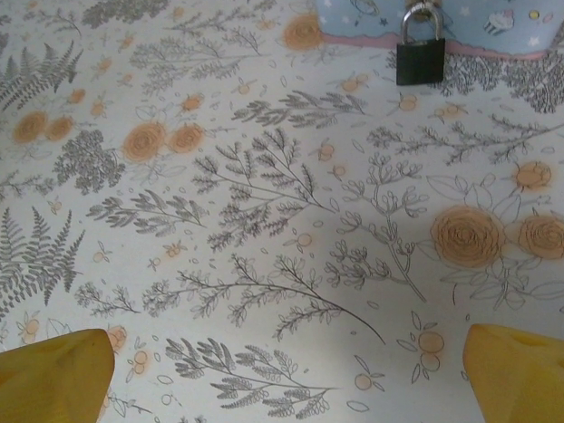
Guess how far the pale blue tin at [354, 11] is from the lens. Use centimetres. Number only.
26.1
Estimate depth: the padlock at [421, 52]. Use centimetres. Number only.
24.2
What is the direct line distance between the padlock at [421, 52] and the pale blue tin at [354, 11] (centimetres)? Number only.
6.0
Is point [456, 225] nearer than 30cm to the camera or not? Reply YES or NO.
YES
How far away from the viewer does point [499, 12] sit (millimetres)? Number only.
221
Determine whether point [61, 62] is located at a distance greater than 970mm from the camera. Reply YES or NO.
NO
